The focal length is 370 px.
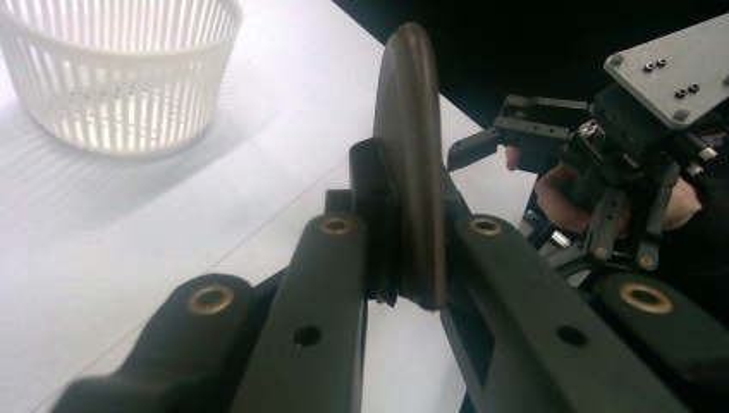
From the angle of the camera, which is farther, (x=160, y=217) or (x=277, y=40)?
(x=277, y=40)

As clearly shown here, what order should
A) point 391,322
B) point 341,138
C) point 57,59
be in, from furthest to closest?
point 341,138 > point 391,322 > point 57,59

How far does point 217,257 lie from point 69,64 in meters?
0.136

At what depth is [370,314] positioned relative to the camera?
0.287m

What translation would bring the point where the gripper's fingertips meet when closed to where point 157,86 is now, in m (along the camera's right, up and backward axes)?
(-0.129, 0.067, -0.115)

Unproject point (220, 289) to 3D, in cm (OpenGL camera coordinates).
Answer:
(-2.5, -1.4, -6.4)

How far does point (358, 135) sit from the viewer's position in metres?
0.405

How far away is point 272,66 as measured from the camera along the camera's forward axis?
40.2 centimetres

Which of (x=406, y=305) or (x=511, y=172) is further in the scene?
(x=511, y=172)

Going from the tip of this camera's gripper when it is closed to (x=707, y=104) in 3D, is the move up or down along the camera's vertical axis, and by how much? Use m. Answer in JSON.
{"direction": "up", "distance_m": 0.047}

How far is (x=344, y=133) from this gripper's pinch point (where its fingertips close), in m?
0.298

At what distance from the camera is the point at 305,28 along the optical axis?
0.477 metres

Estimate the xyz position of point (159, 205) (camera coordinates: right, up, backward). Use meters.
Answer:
(-0.142, 0.001, -0.256)

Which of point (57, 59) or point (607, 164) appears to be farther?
point (607, 164)

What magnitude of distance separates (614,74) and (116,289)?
1.012 feet

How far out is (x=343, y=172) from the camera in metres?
0.361

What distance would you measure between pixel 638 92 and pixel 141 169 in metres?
0.314

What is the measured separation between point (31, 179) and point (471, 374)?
0.908 feet

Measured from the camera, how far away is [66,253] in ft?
0.701

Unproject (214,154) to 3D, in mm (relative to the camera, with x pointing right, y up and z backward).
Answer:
(-122, 43, -302)

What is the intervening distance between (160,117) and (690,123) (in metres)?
0.304

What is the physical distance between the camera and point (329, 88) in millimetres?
427

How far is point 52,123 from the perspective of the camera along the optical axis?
233 mm

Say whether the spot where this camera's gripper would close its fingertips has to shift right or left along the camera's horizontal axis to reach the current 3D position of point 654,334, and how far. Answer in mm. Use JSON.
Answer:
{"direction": "right", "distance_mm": 38}

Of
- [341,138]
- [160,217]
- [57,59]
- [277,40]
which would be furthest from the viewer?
[277,40]

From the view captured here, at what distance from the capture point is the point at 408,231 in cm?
8.4
